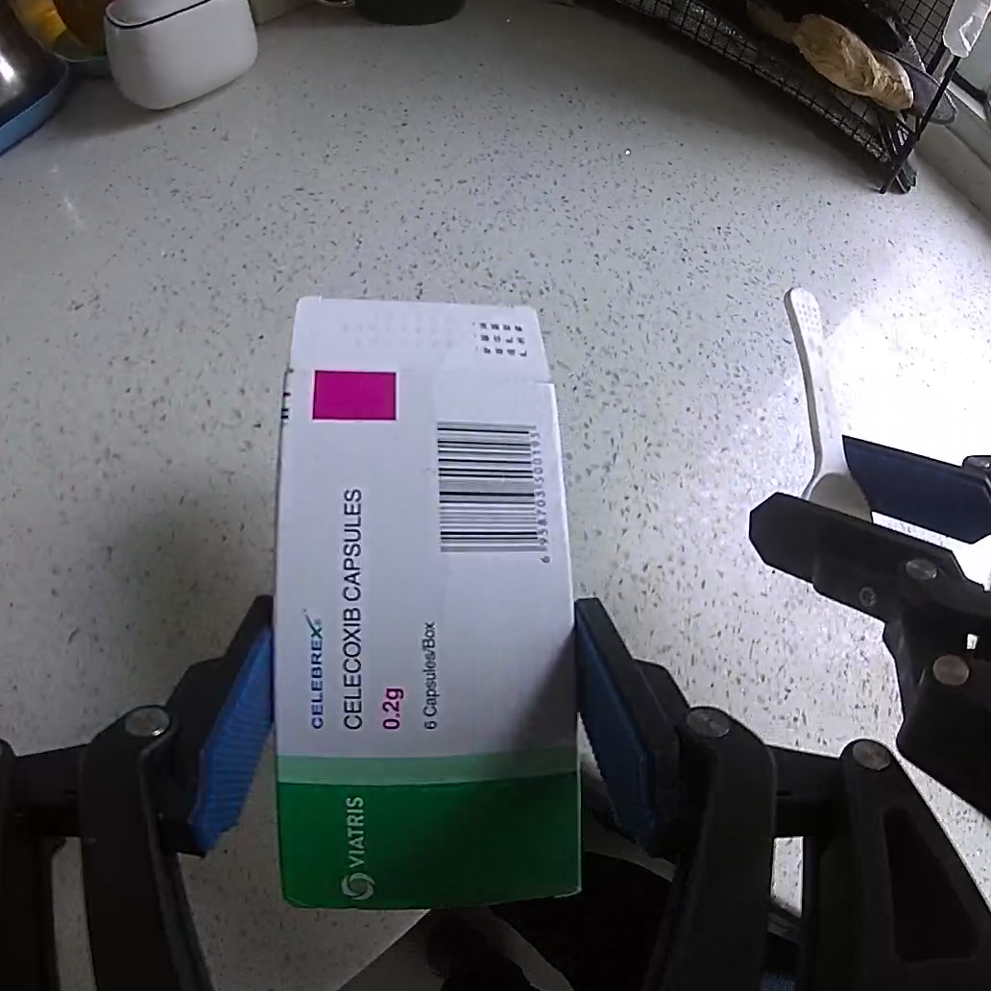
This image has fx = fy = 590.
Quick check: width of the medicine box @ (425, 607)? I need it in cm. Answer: 5.4
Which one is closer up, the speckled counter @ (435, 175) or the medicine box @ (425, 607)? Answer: medicine box
